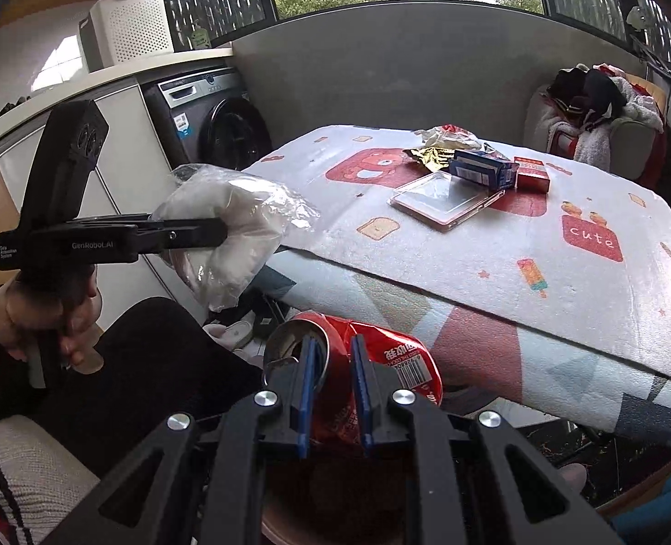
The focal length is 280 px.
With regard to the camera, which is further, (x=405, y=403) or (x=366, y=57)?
(x=366, y=57)

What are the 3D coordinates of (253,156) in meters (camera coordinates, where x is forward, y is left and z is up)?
(1.170, 0.373, 0.529)

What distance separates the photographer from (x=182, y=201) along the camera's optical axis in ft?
0.571

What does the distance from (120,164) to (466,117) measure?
1.385 meters

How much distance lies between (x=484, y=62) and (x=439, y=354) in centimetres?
133.6

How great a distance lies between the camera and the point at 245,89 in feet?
3.575

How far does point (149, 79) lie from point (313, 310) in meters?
0.936

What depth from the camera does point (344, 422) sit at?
10.8cm

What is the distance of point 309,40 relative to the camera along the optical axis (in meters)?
0.934

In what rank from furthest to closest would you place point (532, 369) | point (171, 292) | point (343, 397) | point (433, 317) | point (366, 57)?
point (366, 57) > point (171, 292) > point (433, 317) > point (532, 369) > point (343, 397)

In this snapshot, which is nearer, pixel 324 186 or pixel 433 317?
pixel 433 317

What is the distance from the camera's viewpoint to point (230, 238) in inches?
6.97

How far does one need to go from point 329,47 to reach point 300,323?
130.9cm

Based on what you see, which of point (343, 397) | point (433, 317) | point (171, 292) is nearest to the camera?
point (343, 397)

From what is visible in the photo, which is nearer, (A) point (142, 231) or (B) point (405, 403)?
(B) point (405, 403)

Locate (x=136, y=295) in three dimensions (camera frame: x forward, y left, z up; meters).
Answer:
(0.646, 0.558, -0.063)

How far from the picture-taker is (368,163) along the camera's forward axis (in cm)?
50.6

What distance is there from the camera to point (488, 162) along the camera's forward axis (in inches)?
12.39

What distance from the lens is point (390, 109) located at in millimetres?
1137

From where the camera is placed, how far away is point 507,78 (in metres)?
0.879

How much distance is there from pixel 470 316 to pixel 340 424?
0.158m

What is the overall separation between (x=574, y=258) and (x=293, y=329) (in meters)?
0.302

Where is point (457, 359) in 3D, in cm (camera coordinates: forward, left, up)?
(19.7, -9.5, -6.7)
